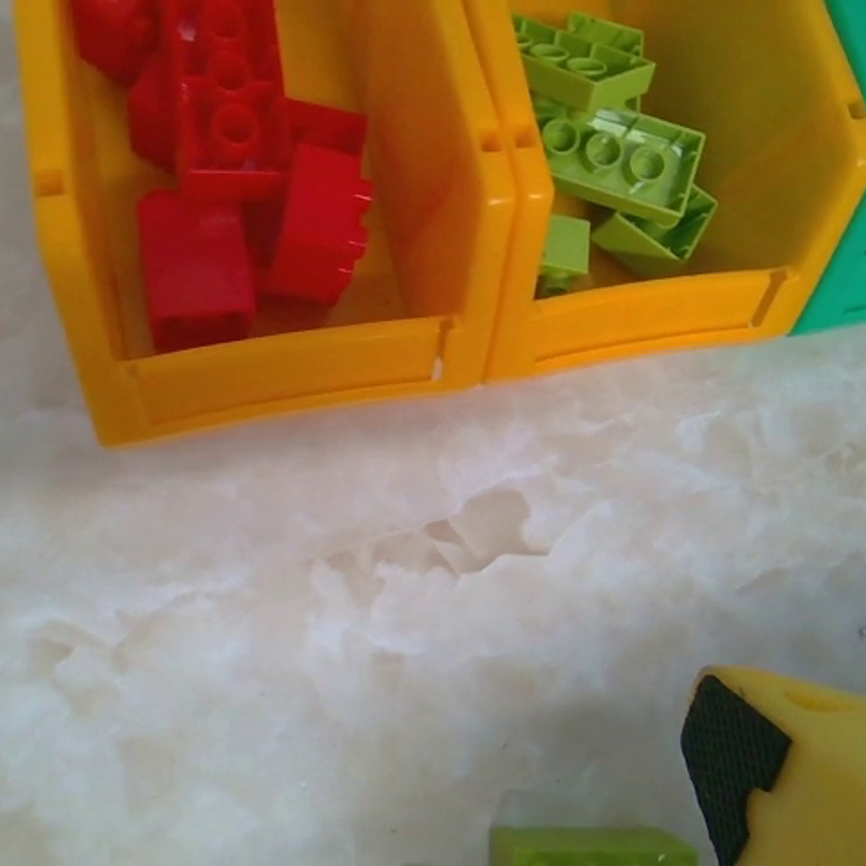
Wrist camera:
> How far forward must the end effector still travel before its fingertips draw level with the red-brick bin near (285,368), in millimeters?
126
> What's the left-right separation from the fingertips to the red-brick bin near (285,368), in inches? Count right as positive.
-0.6
